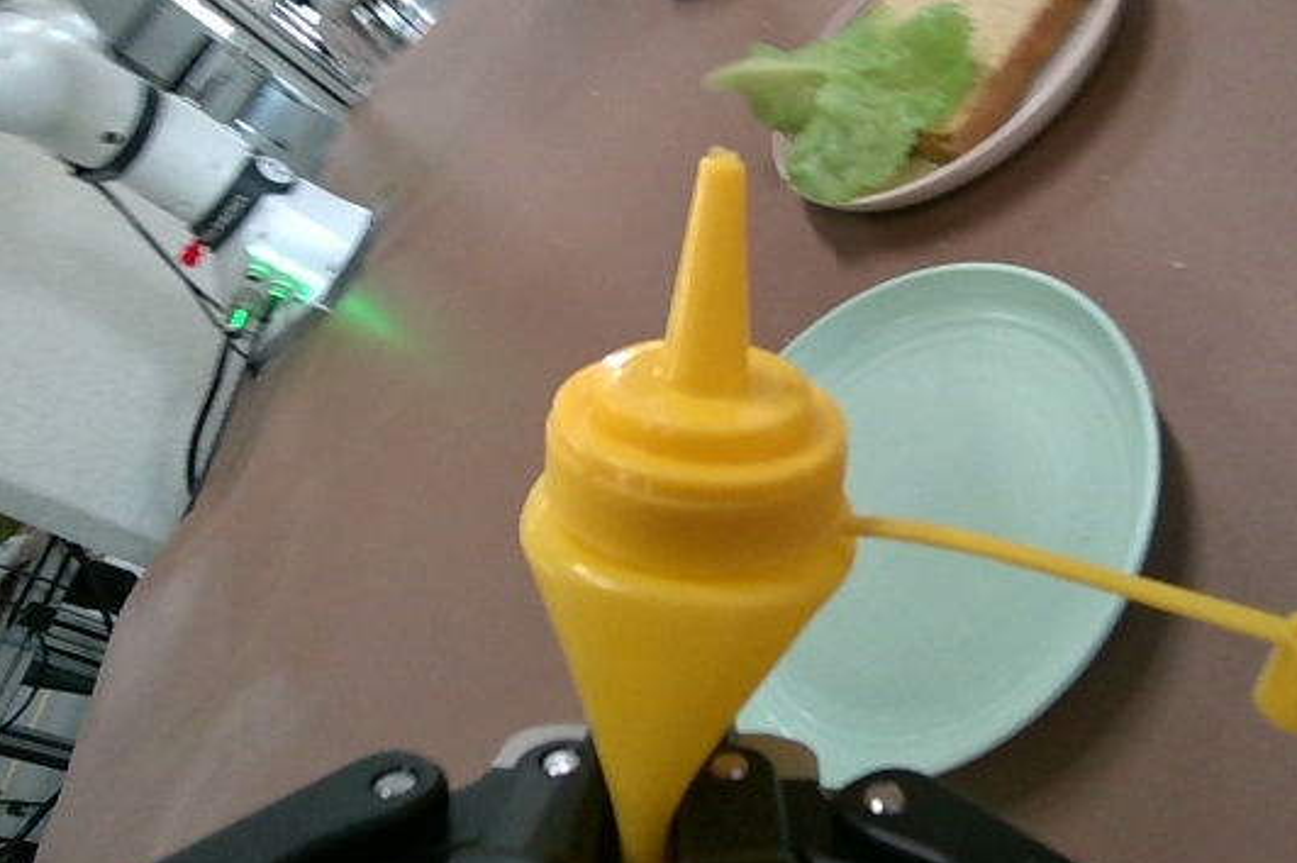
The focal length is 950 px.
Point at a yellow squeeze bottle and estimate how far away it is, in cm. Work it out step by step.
Location: (686, 537)
Edge pixels: (545, 476), (815, 606)
Size in the image = √((815 - 545)² + (606 - 476)²) = 300 px
True size ≈ 3.4 cm
Depth = focal length · true size / size in the image = 950 · 3.4 / 300 = 10.8 cm
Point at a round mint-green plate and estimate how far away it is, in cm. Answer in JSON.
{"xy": [991, 391], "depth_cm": 35.1}
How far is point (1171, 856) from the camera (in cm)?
23.8
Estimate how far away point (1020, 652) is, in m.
0.284
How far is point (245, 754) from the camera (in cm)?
59.9
